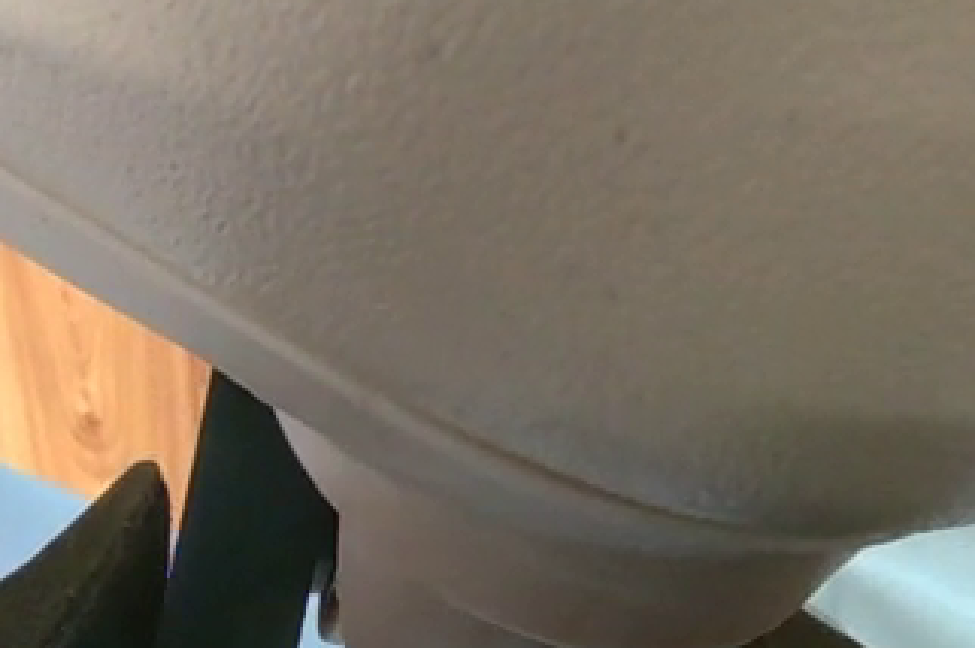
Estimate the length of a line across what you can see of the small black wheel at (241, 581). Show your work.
Physical size ≈ 1.2 cm
Edge pixels: (169, 567), (309, 596)
Apparent size = √((309 − 169)² + (596 − 567)²) = 143 px
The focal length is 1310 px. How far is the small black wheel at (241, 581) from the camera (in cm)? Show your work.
Distance from the camera = focal length × physical size / apparent size = 1310 × 1.2 / 143 = 11.0 cm
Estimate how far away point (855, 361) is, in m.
0.064
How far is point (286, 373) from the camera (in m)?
0.073
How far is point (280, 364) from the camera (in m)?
0.073
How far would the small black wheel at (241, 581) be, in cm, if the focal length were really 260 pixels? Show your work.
Distance from the camera = focal length × physical size / apparent size = 260 × 1.2 / 143 = 2.2 cm
